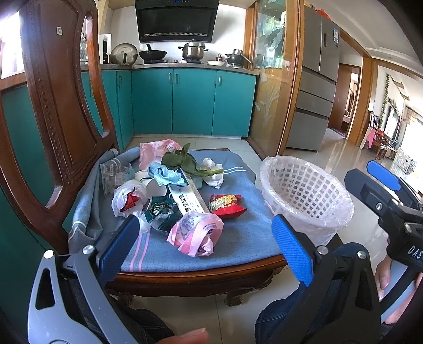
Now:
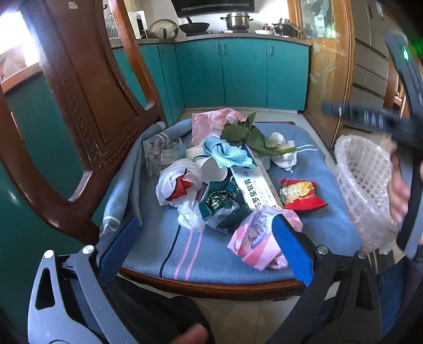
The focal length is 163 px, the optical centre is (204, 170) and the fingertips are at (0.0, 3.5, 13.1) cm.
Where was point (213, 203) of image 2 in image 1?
[154, 211]
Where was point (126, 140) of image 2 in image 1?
[87, 163]
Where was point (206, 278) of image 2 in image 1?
[154, 267]
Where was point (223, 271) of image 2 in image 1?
[166, 262]
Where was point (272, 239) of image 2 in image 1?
[196, 231]
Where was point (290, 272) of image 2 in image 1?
[220, 261]
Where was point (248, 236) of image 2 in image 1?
[181, 233]
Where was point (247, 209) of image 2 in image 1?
[179, 214]
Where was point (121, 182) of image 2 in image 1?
[85, 196]
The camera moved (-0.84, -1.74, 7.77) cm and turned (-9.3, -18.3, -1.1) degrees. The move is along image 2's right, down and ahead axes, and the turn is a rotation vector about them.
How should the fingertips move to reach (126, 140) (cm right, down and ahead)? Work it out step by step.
Same point in image 1: (87, 163)
Lens distortion: too large to triangulate
Estimated depth ≈ 28.4 cm
Right of the camera ≈ -15.0 cm
Down from the camera ≈ -5.8 cm
From the fingertips = (right, down, depth) − fingertips = (-15.0, -5.8, 28.4) − (0.0, 3.5, 13.1) = (-15.0, -9.3, 15.3) cm
If I closed now, would that point be between the fingertips? no
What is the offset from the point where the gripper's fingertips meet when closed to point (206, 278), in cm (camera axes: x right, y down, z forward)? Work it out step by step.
Same point in image 1: (154, 267)
Lens distortion: large, but it mostly cancels out here
With the camera's turn undone = (154, 267) rotated by (9.3, 18.3, 1.1) degrees = (208, 230)
Disparity in y = 230 − 278 = -48 px
Pixels from centre = 230 − 170 = 60 px
Depth = (focal length × move down − pixels from centre × move ahead) ÷ disparity = (163 × (-1.74) − 60 × 7.77) ÷ (-48) = (-283.62 − 466.2) ÷ (-48) = -749.82 ÷ (-48) = 15.6 cm
Right of the camera ≈ 0.2 cm
Down from the camera ≈ 12.3 cm
From the fingertips = (right, down, depth) − fingertips = (0.2, 12.3, 15.6) − (0.0, 3.5, 13.1) = (0.2, 8.8, 2.5) cm
If I closed now, would that point be between the fingertips? no
